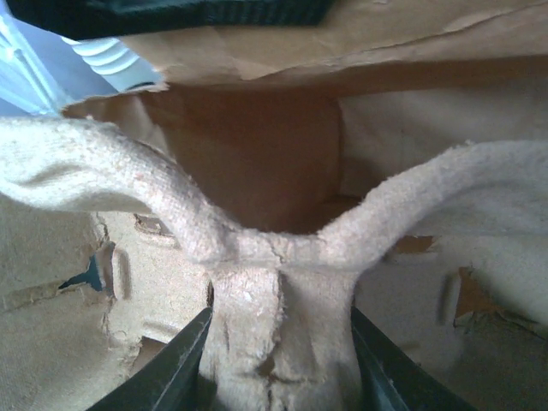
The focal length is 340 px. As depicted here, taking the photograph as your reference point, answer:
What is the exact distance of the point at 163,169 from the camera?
66 millimetres

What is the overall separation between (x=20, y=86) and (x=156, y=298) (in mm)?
390

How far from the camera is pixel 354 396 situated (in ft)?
0.226

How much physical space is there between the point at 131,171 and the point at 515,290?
0.133m

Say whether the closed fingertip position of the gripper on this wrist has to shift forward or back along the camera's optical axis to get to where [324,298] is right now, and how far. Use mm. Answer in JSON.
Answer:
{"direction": "back", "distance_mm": 26}

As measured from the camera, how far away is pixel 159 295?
14.9cm

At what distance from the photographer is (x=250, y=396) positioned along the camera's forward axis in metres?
0.062

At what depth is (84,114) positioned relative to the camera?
5.75 inches

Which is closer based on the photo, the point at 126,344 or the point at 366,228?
the point at 366,228

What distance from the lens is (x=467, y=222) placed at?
82 millimetres

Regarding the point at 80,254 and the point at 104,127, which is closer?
the point at 104,127

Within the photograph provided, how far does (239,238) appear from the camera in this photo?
2.65 inches

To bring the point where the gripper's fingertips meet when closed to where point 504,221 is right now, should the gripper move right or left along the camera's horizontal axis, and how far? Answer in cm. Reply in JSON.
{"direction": "right", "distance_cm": 5.3}

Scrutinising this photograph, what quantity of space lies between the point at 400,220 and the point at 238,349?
0.133 feet

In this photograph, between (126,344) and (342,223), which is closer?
(342,223)

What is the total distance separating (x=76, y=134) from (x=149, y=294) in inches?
4.07

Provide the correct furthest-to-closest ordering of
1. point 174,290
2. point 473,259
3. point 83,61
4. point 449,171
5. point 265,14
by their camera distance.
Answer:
1. point 83,61
2. point 174,290
3. point 473,259
4. point 265,14
5. point 449,171

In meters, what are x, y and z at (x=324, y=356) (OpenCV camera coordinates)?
(0.011, 0.030, 0.066)

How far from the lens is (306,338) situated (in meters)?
0.067

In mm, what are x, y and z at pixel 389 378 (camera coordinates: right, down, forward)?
(21, 31, 60)

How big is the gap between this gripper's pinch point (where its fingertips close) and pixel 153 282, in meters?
0.077

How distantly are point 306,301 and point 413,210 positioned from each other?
2.8cm

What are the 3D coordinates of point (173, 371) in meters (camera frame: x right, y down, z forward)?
(-0.018, 0.031, 0.063)

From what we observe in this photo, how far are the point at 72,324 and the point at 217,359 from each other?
0.134m

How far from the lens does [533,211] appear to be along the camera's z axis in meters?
0.076

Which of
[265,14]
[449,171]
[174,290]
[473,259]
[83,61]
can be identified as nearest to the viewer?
[449,171]

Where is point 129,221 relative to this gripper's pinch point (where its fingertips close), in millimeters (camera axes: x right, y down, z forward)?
(-66, -27, 53)
